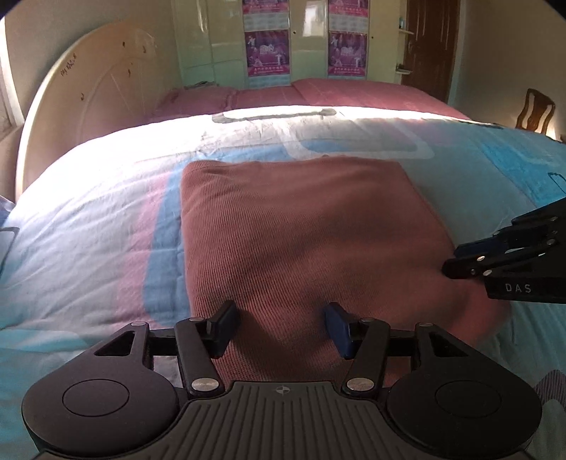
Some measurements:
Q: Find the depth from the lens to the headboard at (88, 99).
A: 68.1 cm
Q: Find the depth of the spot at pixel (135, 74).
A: 104.4 cm
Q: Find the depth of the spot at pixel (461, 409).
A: 4.6 cm
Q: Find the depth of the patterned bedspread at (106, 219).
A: 26.3 cm
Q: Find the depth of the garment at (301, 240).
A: 18.1 cm
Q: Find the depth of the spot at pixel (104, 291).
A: 20.0 cm
